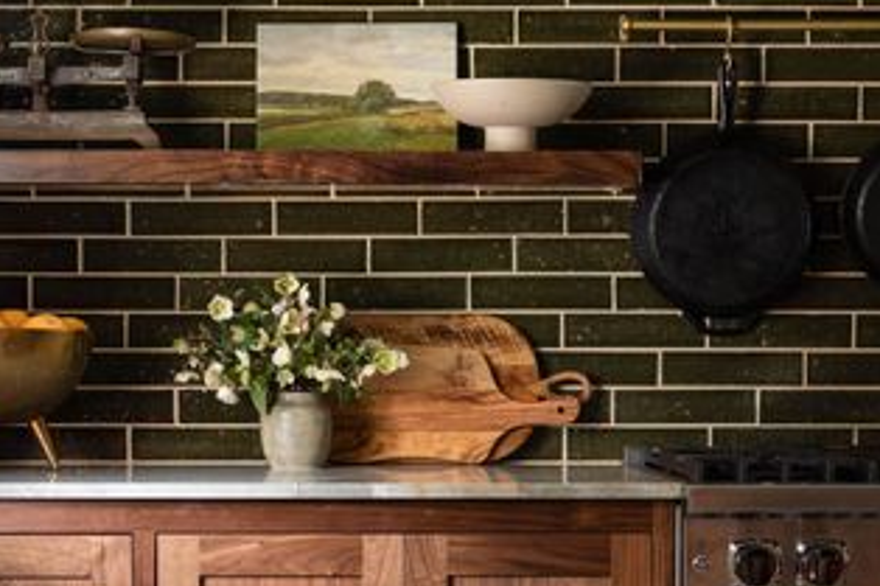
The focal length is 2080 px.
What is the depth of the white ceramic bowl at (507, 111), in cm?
344.3
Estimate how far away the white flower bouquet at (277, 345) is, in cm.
342.6
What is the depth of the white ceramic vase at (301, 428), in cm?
339.8
